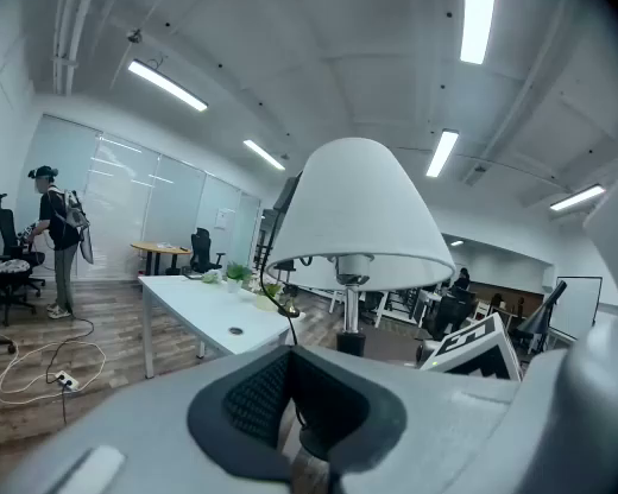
What is the distance between the surface at (193,198) and the surface at (310,399), measured point to point? Round it. Spell it out.
Answer:
Four hundred six centimetres.
Now find how far the surface at (256,165) is from the surface at (190,350). Round it. Spell it out.
Answer:
Four hundred fifty-three centimetres.
Is the surface at (310,399) nearer the camera than the surface at (325,108), or is it the reverse?
Answer:
The surface at (310,399).
Going by depth from the camera, is the surface at (256,165) the nearer one relative to the surface at (159,325)? Return a boolean.
Answer:
False
Distance of the surface at (193,198) from camera < 200 centimetres? Return a boolean.
Answer:
False
Tell me if the surface at (190,350) is beyond 100 centimetres from the camera. Return a boolean.
Answer:
True
Estimate the distance between the camera and the surface at (132,158). Round it. Spell it out.
Answer:
One hundred ninety-five centimetres.
